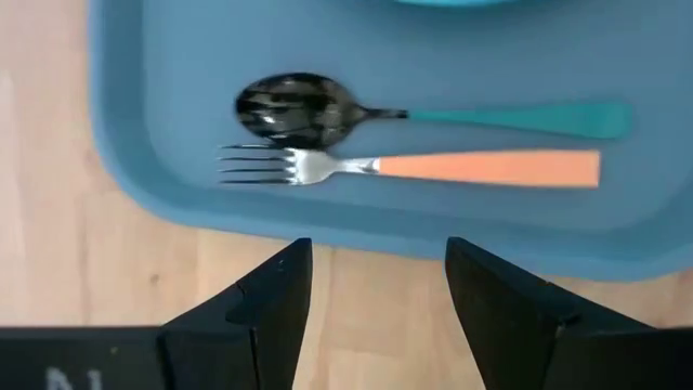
Holding the fork at pixel (x=412, y=168) in place, would the gripper need a rightward shift to come in line with it? Write 1 for yes and 0 for no.
Answer:
1
Lateral avoidance of the spoon at pixel (x=434, y=112): which direction should the gripper move?
Answer:
left
In which vertical direction within the image would the gripper move toward the spoon at pixel (x=434, y=112)?
Answer:
up
